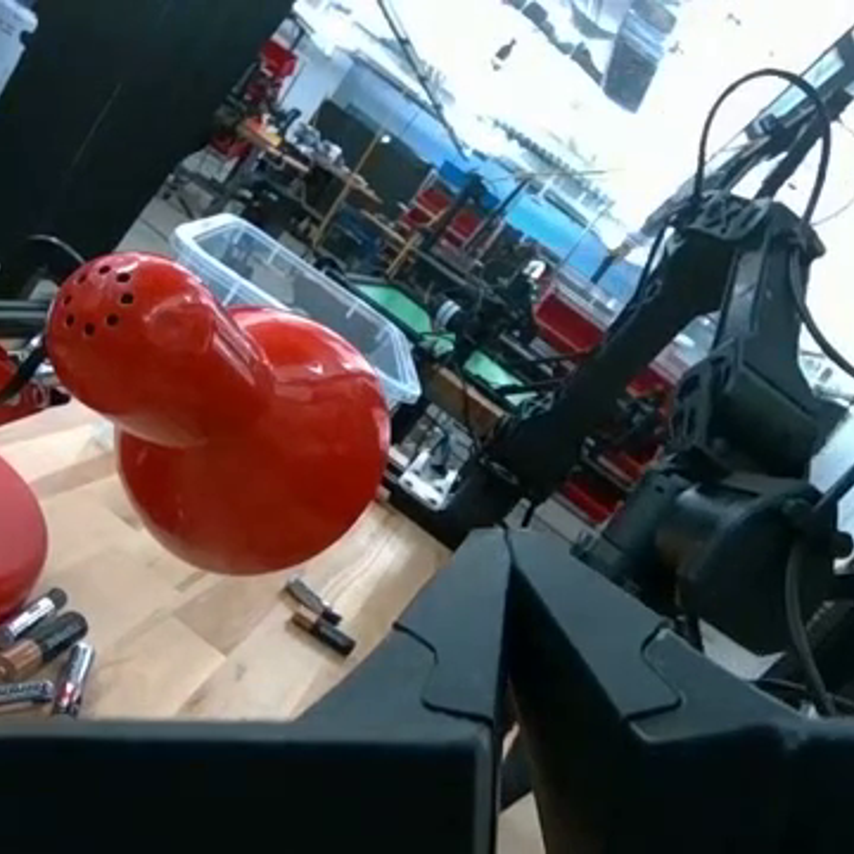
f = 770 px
Laterally, the red lamp at x=188, y=428 lies away from the gripper tips by 10cm left.
The along-axis distance from the fingertips to the red lamp at x=188, y=428 works out to 15cm.
